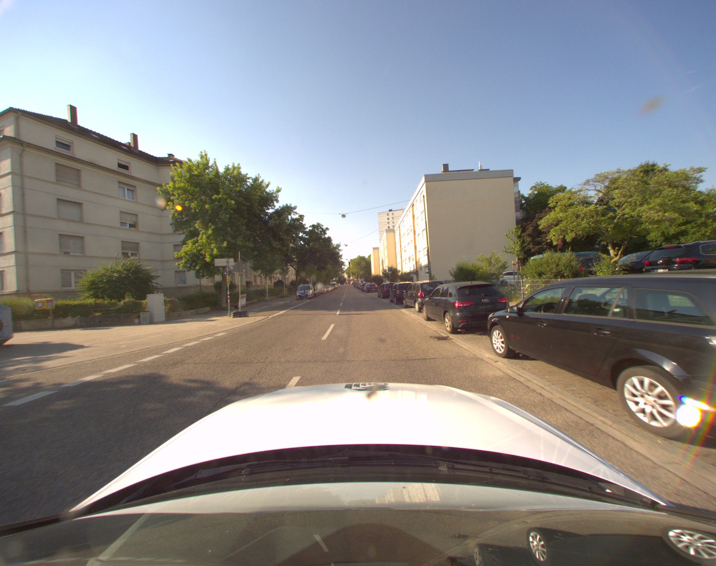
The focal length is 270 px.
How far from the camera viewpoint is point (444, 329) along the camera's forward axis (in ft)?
28.7

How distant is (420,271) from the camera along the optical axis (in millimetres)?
44952

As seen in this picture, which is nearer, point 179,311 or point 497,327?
point 497,327

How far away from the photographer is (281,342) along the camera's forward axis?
7281 millimetres

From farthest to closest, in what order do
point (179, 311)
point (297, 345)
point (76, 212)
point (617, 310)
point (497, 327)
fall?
point (76, 212), point (179, 311), point (297, 345), point (497, 327), point (617, 310)

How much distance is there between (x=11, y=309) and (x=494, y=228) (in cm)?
4222

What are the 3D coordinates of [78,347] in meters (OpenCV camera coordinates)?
(-8.75, 2.01, 8.24)

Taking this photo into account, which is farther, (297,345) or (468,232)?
(468,232)

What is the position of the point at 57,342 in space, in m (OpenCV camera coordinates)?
(-10.78, 2.11, 9.46)

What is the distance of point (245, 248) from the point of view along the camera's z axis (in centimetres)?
1847

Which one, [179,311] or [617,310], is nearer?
[617,310]

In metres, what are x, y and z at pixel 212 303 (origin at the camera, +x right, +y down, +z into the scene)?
(-11.24, 1.58, 19.97)

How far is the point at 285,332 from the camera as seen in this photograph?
9171 millimetres

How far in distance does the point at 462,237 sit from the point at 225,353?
120ft

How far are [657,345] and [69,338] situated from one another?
15.9 m

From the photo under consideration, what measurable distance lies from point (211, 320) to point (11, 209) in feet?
71.6

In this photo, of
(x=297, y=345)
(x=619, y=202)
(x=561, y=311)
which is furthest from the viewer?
(x=619, y=202)

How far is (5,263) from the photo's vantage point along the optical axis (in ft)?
68.9

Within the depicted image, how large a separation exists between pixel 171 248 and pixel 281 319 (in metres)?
25.8

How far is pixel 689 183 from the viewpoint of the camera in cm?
796

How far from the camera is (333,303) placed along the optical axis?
2285 centimetres

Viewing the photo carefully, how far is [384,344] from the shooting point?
691 centimetres

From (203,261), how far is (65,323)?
6.99m
